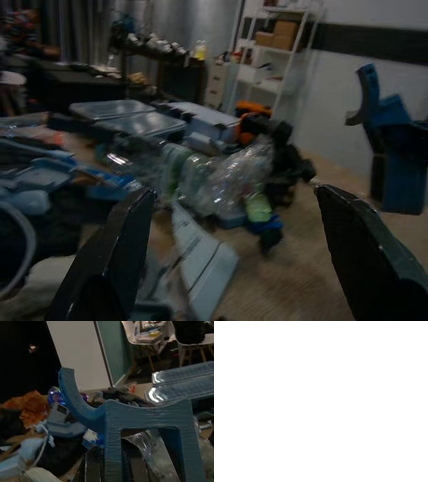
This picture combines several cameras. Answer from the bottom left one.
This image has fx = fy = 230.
**What distance is there between the bracket at (113, 464) and the spot at (157, 418) in cm? Number only.**
2.7

**How far back from the lens is the spot at (4, 428) in cm? Number only.**
50.4

**what depth is the spot at (110, 455) at
In cm, please. Number only.**
8.6

**Is the bracket at (113, 464) nearer to the camera than the spot at (6, 457), or the other way round?**
bracket at (113, 464)

**Report the depth value at the spot at (96, 452). In cm, please. Number only.**
9.7

**How far apart, point to point, are the spot at (110, 455) and the spot at (6, 457) in cm? Number only.**
40.7

**The spot at (147, 414) — depth in cm? Number only.**
9.6

